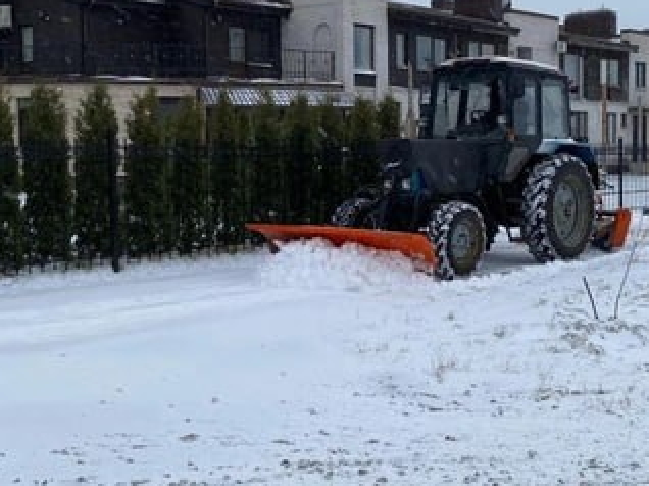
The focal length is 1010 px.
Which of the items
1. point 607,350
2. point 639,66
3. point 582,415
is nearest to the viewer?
point 582,415

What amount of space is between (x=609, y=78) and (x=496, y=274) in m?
45.4

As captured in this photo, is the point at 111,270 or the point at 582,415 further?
the point at 111,270

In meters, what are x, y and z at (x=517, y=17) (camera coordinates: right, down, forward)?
(9.42, -11.03, 48.48)

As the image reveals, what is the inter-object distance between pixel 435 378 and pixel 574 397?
1.05 m

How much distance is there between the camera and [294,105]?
599 inches

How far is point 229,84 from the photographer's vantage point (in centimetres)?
3444

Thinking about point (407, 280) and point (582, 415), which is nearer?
point (582, 415)

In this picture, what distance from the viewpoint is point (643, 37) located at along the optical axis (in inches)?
2223

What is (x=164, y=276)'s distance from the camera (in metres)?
12.6

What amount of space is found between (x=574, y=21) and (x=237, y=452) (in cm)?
5467

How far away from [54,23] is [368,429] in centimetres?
3467

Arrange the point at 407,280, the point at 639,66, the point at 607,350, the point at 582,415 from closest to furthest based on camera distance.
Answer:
the point at 582,415 < the point at 607,350 < the point at 407,280 < the point at 639,66

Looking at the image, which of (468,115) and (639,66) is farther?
(639,66)

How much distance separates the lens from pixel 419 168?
471 inches

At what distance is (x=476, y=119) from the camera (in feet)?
42.4

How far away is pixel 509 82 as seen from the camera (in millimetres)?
12620

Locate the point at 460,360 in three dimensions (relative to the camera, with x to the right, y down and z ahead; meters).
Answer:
(1.03, 0.88, 7.58)

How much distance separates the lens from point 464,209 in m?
11.7

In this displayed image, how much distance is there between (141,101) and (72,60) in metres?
24.8

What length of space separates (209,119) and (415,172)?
13.8 feet

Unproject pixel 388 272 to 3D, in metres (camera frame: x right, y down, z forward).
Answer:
(0.70, 0.32, 10.91)

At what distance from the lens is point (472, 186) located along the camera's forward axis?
12.5m
